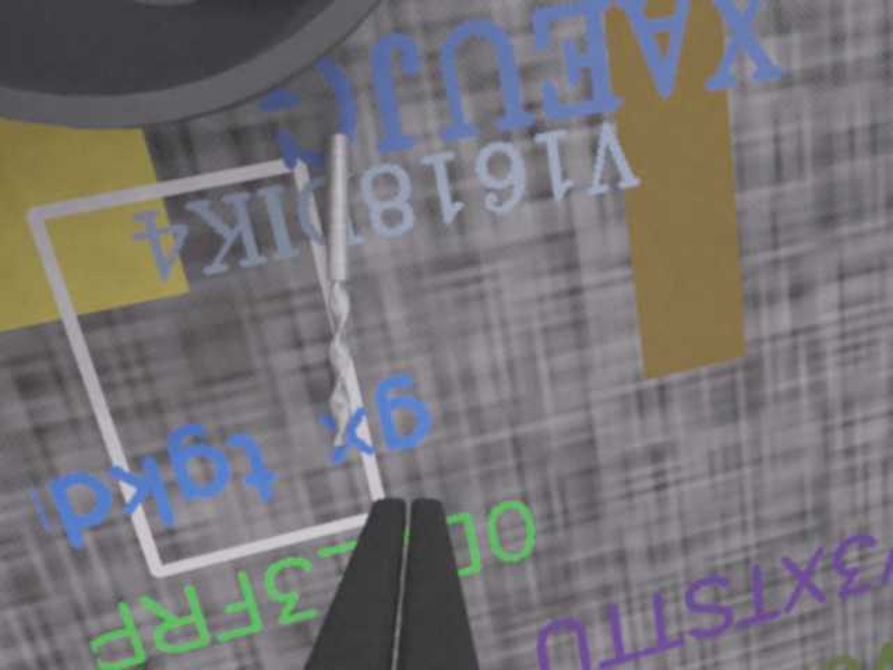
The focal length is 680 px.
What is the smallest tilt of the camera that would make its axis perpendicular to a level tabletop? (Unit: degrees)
17 degrees
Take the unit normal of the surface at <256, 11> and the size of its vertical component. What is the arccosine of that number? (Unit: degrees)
52 degrees
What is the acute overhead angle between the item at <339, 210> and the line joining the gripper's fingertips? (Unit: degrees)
89 degrees
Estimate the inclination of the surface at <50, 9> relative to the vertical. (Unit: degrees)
38 degrees
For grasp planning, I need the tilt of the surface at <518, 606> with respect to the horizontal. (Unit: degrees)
0 degrees
